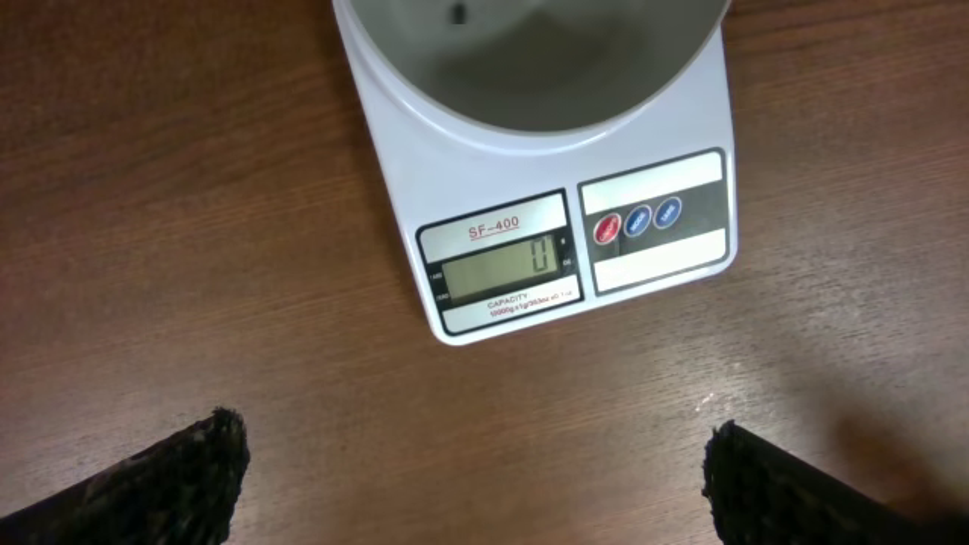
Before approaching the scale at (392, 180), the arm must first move four centimetres to the left and two centimetres up.
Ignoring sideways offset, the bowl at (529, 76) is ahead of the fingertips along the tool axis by twelve centimetres.
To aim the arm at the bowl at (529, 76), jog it two centimetres to the right and six centimetres up.
